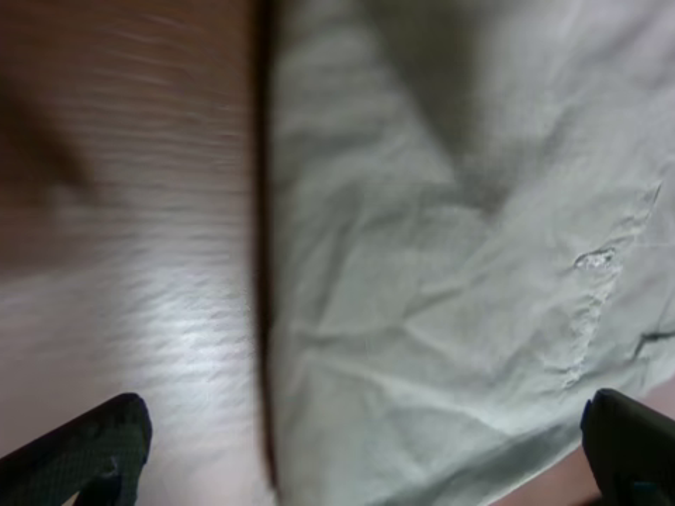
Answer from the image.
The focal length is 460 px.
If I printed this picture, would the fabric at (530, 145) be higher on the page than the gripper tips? Yes.
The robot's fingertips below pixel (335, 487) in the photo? No.
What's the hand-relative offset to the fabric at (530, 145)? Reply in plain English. To get to the fabric: 6.0 cm to the right, 3.4 cm up and 9.7 cm forward.
